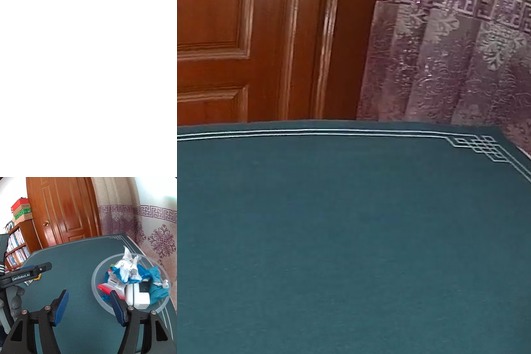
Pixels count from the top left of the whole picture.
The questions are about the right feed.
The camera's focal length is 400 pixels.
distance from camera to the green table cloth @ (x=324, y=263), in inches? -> 11.0 inches
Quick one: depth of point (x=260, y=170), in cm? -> 38.0 centimeters
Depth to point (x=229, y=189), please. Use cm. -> 34.6 centimeters
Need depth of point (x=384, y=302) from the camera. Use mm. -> 256 millimeters
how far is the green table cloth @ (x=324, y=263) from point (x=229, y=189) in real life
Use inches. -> 4.8 inches
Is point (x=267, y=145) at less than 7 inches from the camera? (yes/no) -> no
